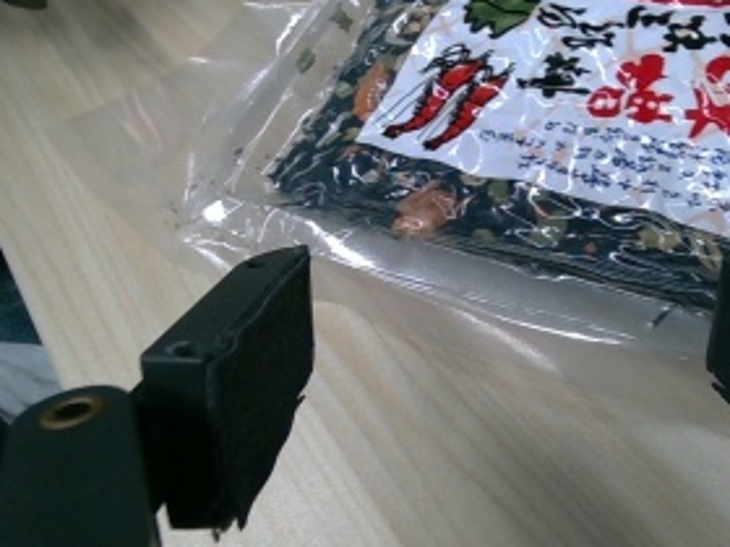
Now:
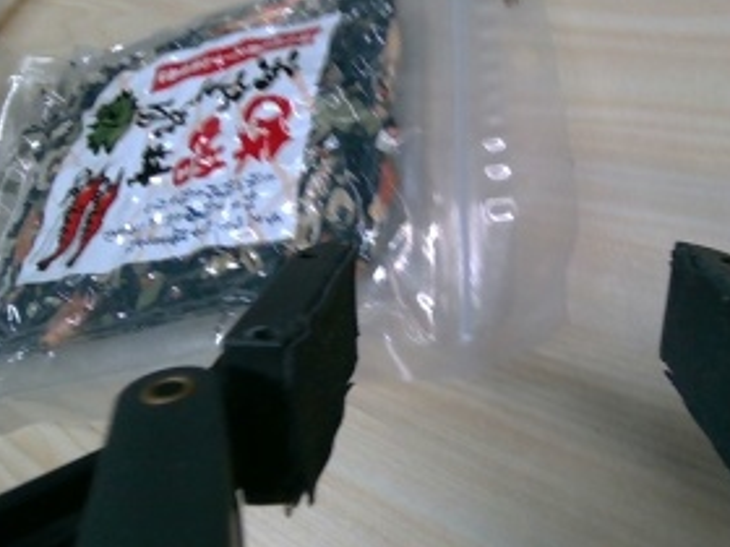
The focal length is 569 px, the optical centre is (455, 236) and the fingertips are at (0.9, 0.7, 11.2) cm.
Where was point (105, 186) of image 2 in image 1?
[486, 74]
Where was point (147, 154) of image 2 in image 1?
[553, 62]
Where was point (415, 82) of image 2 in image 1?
out of view
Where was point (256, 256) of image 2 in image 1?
[716, 252]
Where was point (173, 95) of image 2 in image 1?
[587, 5]
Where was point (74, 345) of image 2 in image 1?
[434, 246]
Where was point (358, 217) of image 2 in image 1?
out of view
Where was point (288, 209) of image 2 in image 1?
out of view
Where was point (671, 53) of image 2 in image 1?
out of view
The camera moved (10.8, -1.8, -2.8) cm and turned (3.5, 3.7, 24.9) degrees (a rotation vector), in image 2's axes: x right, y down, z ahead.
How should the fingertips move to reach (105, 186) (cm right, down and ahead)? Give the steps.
In image 1: (486, 74)
Lens distortion: small
Corrected for the turn = (486, 74) rotated by (-3.5, -3.7, -24.9) degrees = (387, 119)
Shift in x = 387 - 105 = 282 px
Pixels from centre = 387 - 455 = -68 px
Depth = (focal length * move right - pixels from centre * move ahead) / shift = (569 * 10.8 - (-68) * (-2.8)) / 282 = (6145.2 - 190.4) / 282 = 5954.8 / 282 = 21.1 cm
Right of the camera = (x - centre x) * depth / focal length = (105 - 455) * 21.1 / 569 = -13.0 cm
Down from the camera = (y - centre y) * depth / focal length = (186 - 236) * 21.1 / 569 = -1.9 cm
Offset = (right, down, depth) - fingertips = (-13.0, -1.9, 21.1) - (0.9, 0.7, 11.2) = (-13.9, -2.6, 9.9) cm
Would closing now pinch that exact spot? no
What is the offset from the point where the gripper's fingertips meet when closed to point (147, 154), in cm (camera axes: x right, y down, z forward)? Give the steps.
In image 1: (553, 62)
Lens distortion: small
Corrected for the turn = (553, 62) rotated by (-3.5, -3.7, -24.9) degrees = (442, 82)
Shift in x = 442 - 147 = 295 px
Pixels from centre = 442 - 455 = -13 px
Depth = (focal length * move right - pixels from centre * move ahead) / shift = (569 * 10.8 - (-13) * (-2.8)) / 295 = (6145.2 - 36.4) / 295 = 6108.8 / 295 = 20.7 cm
Right of the camera = (x - centre x) * depth / focal length = (147 - 455) * 20.7 / 569 = -11.2 cm
Down from the camera = (y - centre y) * depth / focal length = (154 - 236) * 20.7 / 569 = -3.0 cm
Offset = (right, down, depth) - fingertips = (-11.2, -3.0, 20.7) - (0.9, 0.7, 11.2) = (-12.1, -3.7, 9.5) cm
Would closing now pinch that exact spot? no
